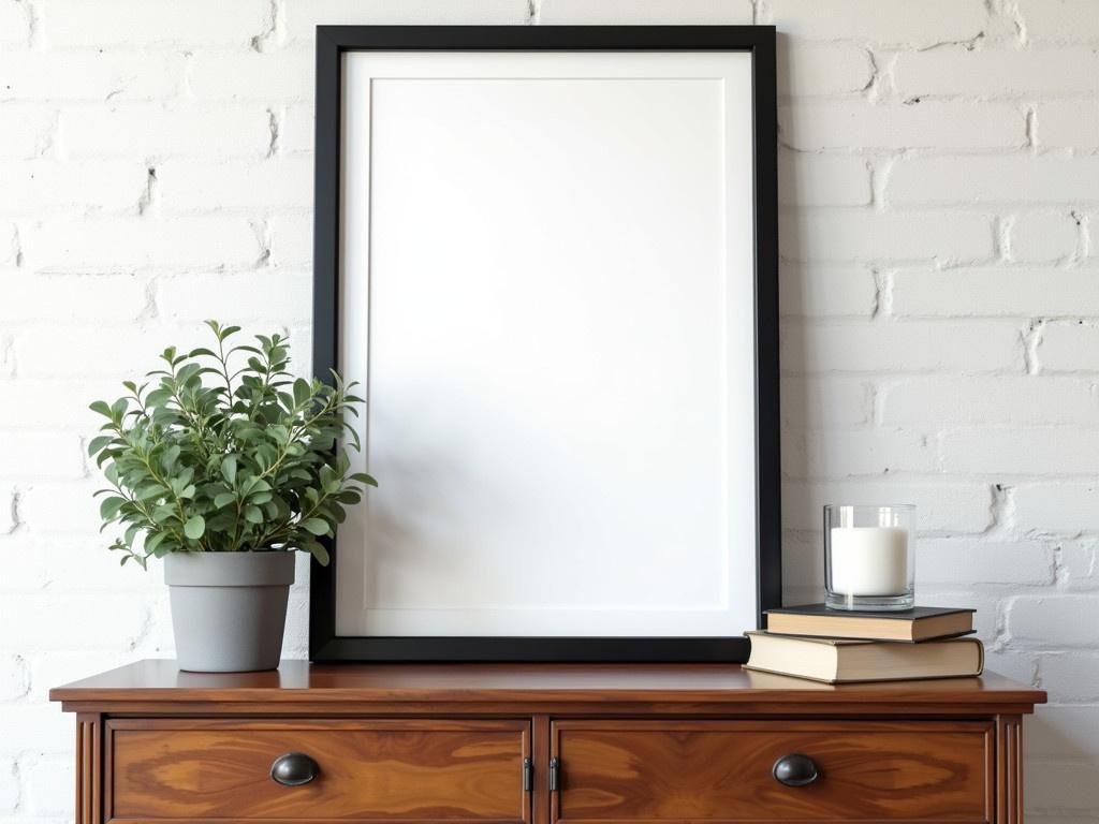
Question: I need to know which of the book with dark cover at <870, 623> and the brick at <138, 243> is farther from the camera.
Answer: brick

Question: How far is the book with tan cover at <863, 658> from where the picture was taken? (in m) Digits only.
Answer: 1.49

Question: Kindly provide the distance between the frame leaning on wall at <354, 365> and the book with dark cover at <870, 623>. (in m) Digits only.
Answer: 0.58

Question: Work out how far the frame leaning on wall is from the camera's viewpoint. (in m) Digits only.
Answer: 1.71

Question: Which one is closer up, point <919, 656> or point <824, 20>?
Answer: point <919, 656>

